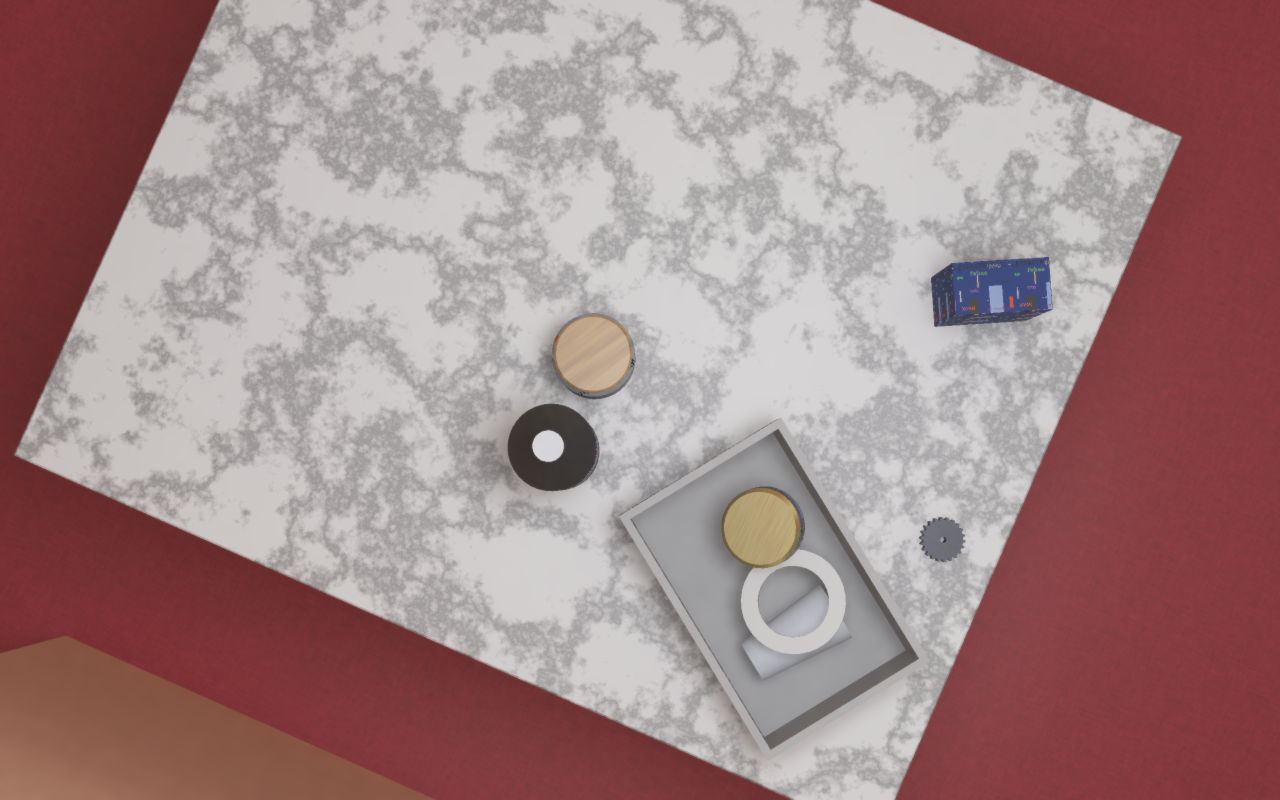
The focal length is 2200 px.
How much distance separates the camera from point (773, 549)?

Looks like 7.6 ft.

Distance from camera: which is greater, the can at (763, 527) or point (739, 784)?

Point (739, 784), it's more distant.

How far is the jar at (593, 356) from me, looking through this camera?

7.7 ft.

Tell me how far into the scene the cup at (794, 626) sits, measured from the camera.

I'd say 7.7 ft.

